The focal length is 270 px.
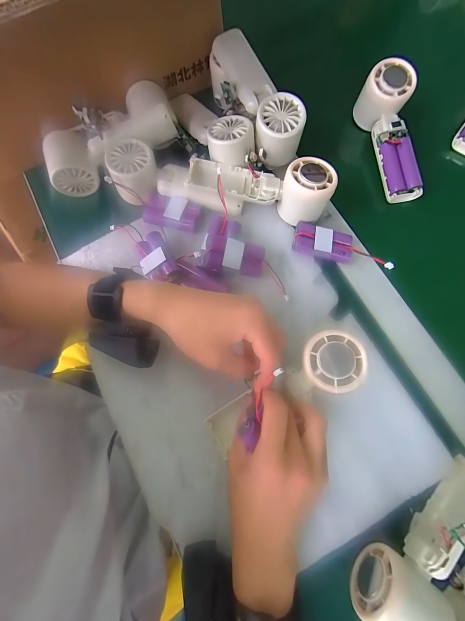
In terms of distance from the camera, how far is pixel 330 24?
91.3 centimetres

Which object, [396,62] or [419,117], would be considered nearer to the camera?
[396,62]

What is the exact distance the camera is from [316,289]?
0.31 metres

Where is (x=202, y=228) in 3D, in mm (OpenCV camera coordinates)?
(-36, -98, 326)

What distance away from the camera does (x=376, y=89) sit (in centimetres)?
33.6

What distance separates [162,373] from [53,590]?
169mm

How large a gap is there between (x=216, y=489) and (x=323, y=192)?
1.062 feet

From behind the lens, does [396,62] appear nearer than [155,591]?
No

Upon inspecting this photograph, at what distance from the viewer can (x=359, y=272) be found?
0.33 m

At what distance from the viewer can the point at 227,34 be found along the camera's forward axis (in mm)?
327

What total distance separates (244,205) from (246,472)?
0.912ft

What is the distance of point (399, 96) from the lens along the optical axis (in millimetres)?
328

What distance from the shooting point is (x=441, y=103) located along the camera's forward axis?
568mm

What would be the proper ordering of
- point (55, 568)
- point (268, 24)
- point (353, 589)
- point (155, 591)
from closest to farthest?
point (55, 568) → point (353, 589) → point (155, 591) → point (268, 24)

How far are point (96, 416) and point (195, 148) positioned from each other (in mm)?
367

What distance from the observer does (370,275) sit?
1.068 feet

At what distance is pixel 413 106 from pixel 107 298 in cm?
75.2

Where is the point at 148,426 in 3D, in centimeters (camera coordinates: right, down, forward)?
(-8.8, 12.1, 28.5)

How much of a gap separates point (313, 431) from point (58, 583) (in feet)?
0.66

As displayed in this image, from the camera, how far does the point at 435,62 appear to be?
540mm

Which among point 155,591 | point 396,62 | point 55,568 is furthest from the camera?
point 396,62

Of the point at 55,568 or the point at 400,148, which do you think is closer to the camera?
the point at 55,568

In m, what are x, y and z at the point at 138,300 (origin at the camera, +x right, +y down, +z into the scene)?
(-0.082, -0.009, 0.236)
